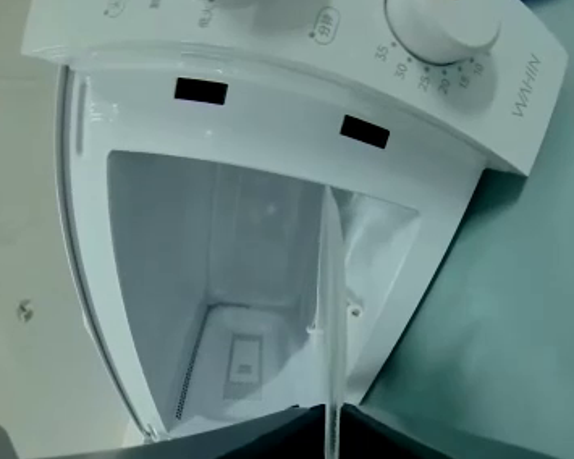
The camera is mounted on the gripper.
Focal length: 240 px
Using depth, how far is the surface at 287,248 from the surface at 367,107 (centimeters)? 33.5 centimeters.
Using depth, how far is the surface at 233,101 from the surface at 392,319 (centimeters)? 17.0 centimeters.
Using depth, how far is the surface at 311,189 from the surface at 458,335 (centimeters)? 31.2 centimeters.
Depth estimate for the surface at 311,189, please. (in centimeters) 39.9 centimeters.
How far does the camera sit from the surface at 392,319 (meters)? 0.163 meters.
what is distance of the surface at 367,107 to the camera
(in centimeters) 11.2 centimeters.
